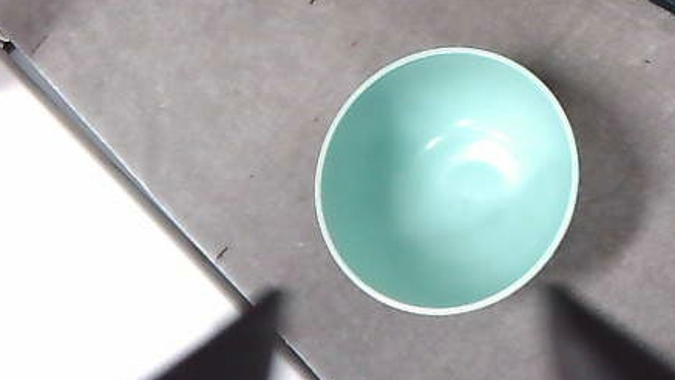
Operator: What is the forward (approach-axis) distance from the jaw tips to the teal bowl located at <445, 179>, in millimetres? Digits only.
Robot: 221
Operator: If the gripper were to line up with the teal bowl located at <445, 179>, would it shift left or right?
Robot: right
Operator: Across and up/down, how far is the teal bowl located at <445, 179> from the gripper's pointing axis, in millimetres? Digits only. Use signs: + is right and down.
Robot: [17, 76]
